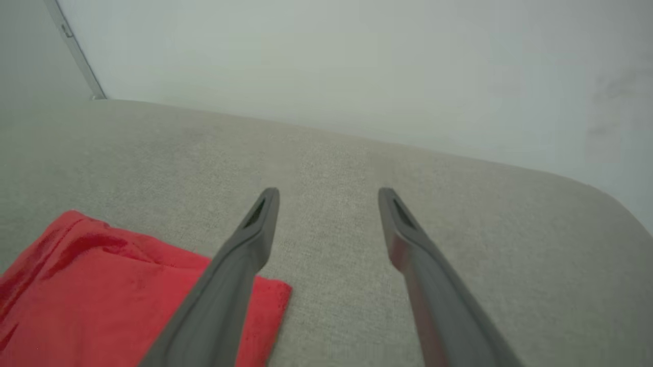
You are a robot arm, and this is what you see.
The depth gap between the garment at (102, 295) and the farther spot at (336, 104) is 0.426 m.
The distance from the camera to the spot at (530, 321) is 0.208 m.
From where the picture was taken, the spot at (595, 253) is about 0.269 m away.
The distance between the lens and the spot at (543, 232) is 0.287 m.
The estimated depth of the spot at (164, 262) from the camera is 0.229 m.
